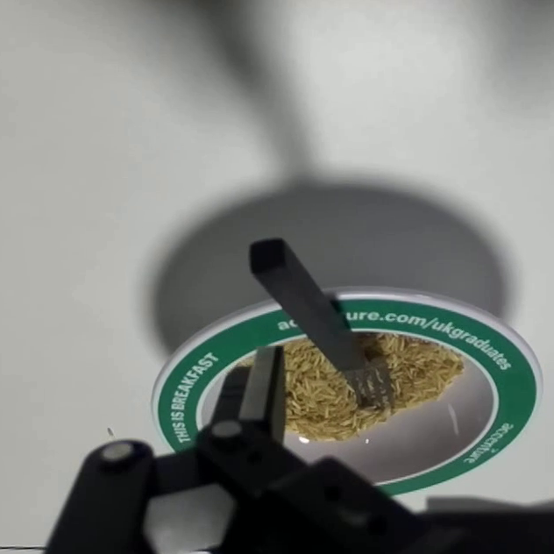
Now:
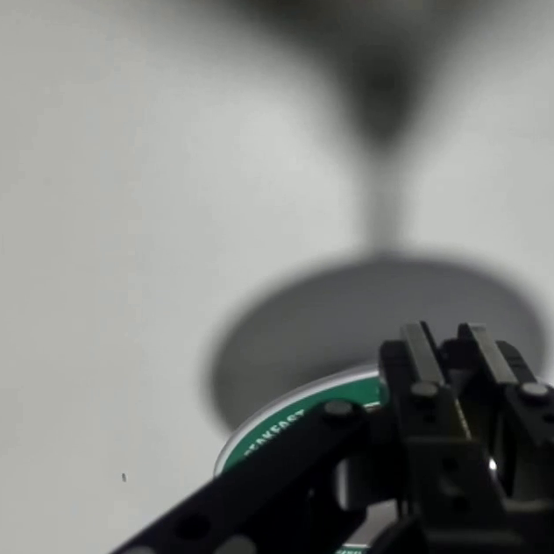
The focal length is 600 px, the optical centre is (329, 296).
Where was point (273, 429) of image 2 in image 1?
[205, 360]
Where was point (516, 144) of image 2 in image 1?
[411, 41]
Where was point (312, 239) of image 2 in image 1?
[223, 170]
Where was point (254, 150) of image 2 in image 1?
[133, 79]
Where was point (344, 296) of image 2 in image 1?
[274, 228]
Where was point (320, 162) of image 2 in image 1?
[205, 85]
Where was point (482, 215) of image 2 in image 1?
[396, 126]
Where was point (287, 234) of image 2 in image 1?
[195, 166]
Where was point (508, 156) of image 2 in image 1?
[406, 56]
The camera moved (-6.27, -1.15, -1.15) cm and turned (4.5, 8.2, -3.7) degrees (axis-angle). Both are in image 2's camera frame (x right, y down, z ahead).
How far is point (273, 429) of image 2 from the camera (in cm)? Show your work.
Match in image 1: (205, 360)
Lens distortion: small
Corrected for the turn = (205, 360) rotated by (-4.5, -8.2, 3.7) degrees = (104, 400)
Disparity in x = 104 - 273 = -169 px
Pixels from centre = 104 - 329 = -225 px
Depth = (focal length * move right - pixels from centre * move ahead) / disparity = (600 * (-6.27) - (-225) * (-1.15)) / (-169) = (-3762 - 258.75) / (-169) = -4020.75 / (-169) = 23.8 cm
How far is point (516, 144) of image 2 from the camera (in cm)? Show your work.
Match in image 1: (411, 41)
Lens distortion: small
Corrected for the turn = (411, 41) rotated by (-4.5, -8.2, 3.7) degrees = (338, 100)
Disparity in x = 338 - 516 = -178 px
Pixels from centre = 338 - 329 = 9 px
Depth = (focal length * move right - pixels from centre * move ahead) / disparity = (600 * (-6.27) - 9 * (-1.15)) / (-178) = (-3762 - (-10.35)) / (-178) = -3751.65 / (-178) = 21.1 cm
